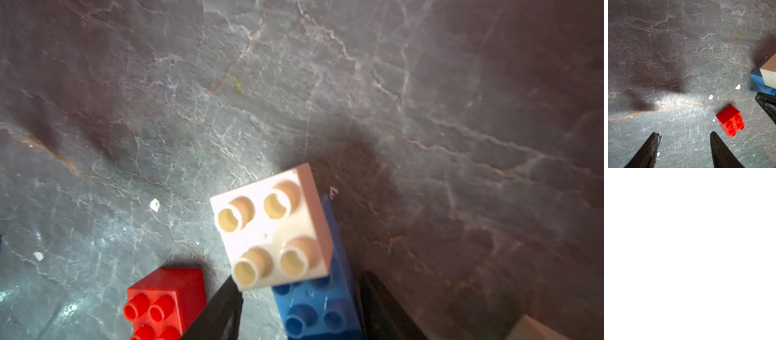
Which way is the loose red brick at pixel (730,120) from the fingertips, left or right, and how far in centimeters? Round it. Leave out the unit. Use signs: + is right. 7
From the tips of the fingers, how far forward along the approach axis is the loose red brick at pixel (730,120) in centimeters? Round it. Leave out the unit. 4
